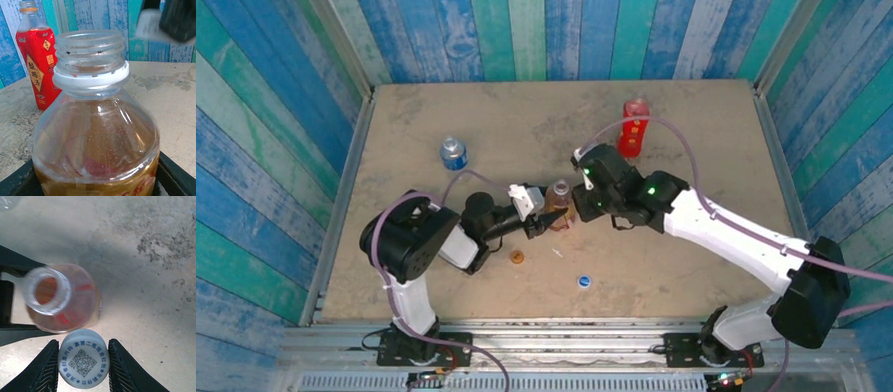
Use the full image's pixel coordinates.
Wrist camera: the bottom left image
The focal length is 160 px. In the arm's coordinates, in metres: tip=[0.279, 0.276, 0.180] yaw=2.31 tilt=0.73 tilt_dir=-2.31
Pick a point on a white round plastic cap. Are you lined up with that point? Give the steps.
White round plastic cap: at (83, 363)
Spot straight below the gripper: (83, 347)
Offset right in the image ≈ 0.001 m
Offset up in the image ≈ -0.008 m
Image right, in the arm's axes = (cos(yaw), sin(yaw)) = (cos(2.31), sin(2.31)) = (-0.674, 0.739)
Image up, in the arm's axes = (-sin(yaw), cos(yaw)) = (-0.739, -0.674)
Move = offset right × image right + offset up × image up = 0.001 × (-0.674, 0.739) + (-0.008) × (-0.739, -0.674) = (0.005, 0.006) m
Target = tip + move = (0.279, 0.276) + (0.005, 0.006) = (0.284, 0.282) m
Distance to move = √(0.005² + 0.006²) = 0.008 m
Lined up (within 0.02 m)? 0.008 < 0.02, so yes
